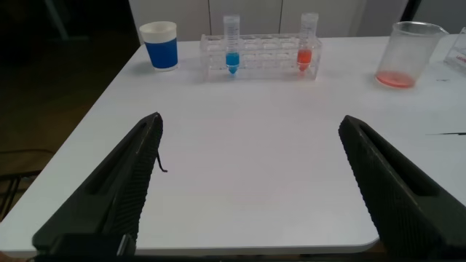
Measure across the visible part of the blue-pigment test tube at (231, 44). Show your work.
Physical span ≈ 11.0 cm
Endpoints: (231, 15), (231, 73)
Span in pixels = 73 - 15 = 58 px
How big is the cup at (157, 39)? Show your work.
Physical span ≈ 10.7 cm
Endpoints: (157, 22), (159, 70)
Span in pixels = √((159 - 157)² + (70 - 22)²) = 48 px
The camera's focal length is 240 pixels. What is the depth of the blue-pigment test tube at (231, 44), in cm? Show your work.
Depth = focal length · physical span / span in pixels = 240 · 11.0 / 58 = 45.5 cm
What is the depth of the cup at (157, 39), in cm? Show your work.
Depth = focal length · physical span / span in pixels = 240 · 10.7 / 48 = 53.5 cm
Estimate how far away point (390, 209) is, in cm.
7.8
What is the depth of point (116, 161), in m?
0.08
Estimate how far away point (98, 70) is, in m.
2.24
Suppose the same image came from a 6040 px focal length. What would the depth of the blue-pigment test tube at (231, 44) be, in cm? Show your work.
Depth = focal length · physical span / span in pixels = 6040 · 11.0 / 58 = 1145.5 cm
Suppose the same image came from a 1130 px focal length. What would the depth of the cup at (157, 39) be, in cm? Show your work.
Depth = focal length · physical span / span in pixels = 1130 · 10.7 / 48 = 251.9 cm
